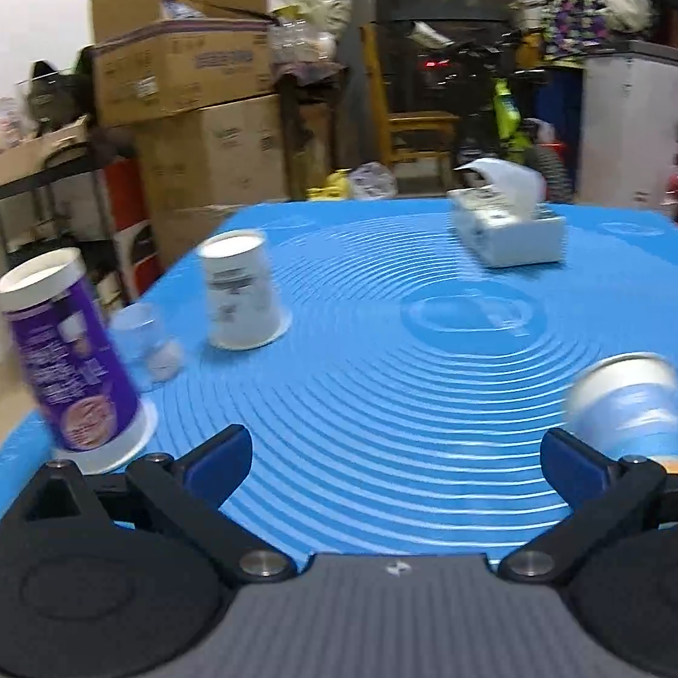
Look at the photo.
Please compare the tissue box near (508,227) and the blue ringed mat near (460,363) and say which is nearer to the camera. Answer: The blue ringed mat.
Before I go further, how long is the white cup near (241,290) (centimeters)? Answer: Approximately 9.4 cm.
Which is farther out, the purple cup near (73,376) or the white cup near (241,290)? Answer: The white cup.
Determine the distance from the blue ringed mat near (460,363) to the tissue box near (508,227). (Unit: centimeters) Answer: Approximately 17.7 cm.
